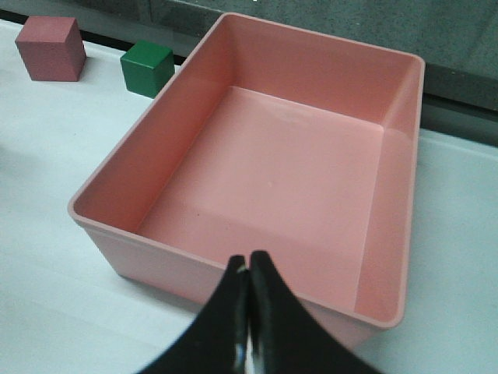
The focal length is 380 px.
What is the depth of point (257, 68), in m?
0.504
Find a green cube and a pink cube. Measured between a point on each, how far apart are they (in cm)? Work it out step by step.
Green cube: pixel (148, 65), depth ≈ 47.8 cm
Pink cube: pixel (49, 43), depth ≈ 47.6 cm
Offset in the image plane ≈ 12.4 cm
Depth offset = 47.8 - 47.6 = 0.2 cm
Total distance = √(offset in the image plane² + depth offset²) = √(12.4² + 0.2²) = 12.4 cm
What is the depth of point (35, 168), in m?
0.426
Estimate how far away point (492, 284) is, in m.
0.374
